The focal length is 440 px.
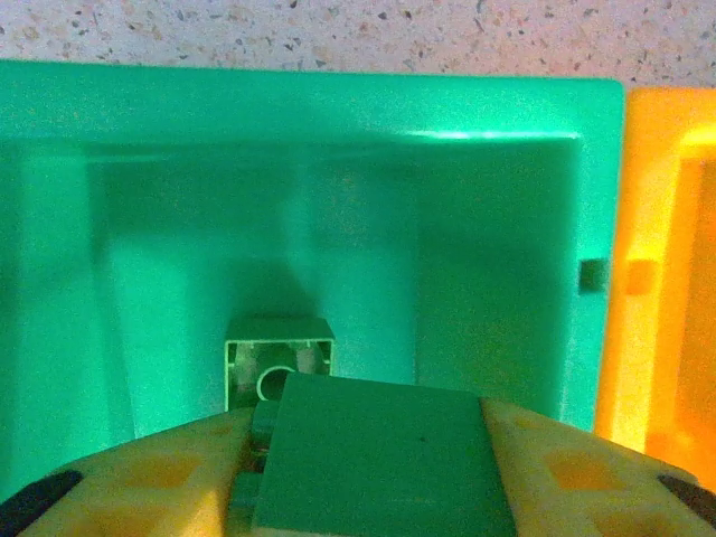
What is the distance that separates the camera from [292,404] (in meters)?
0.085

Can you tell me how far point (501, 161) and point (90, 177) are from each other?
11.0 cm

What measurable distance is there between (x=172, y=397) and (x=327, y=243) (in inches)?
2.80

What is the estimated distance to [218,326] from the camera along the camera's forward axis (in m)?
0.140

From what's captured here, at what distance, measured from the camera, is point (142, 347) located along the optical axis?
13.6 centimetres

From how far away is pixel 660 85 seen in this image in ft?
0.540

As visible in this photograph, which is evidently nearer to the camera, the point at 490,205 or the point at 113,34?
the point at 490,205

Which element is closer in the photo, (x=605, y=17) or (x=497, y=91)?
(x=497, y=91)

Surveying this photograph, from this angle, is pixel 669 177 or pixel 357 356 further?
pixel 357 356

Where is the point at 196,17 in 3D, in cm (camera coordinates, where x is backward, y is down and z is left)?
(-12.7, -7.4, 4.8)

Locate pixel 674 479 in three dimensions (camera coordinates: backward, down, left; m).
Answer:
(-0.061, 0.030, -0.045)

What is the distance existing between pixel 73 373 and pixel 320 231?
0.257 feet

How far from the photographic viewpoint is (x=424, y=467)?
7.6 cm

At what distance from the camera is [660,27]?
161mm

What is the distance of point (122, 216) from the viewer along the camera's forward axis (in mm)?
128

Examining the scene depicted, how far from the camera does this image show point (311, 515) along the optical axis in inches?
2.67

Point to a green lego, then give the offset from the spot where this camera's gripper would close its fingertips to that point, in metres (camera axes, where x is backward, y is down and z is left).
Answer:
[380,453], offset (0.014, 0.000, -0.003)

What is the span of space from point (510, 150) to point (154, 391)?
12.6 cm
